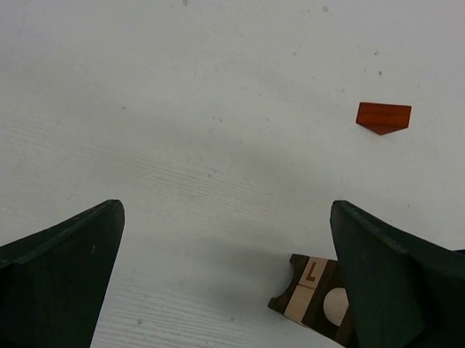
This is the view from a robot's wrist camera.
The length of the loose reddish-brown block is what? 0.059 metres
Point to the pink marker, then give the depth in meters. I can't tell, because I don't see any pink marker.
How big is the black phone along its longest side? I can't spot any black phone.
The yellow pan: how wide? This photo doesn't show any yellow pan.
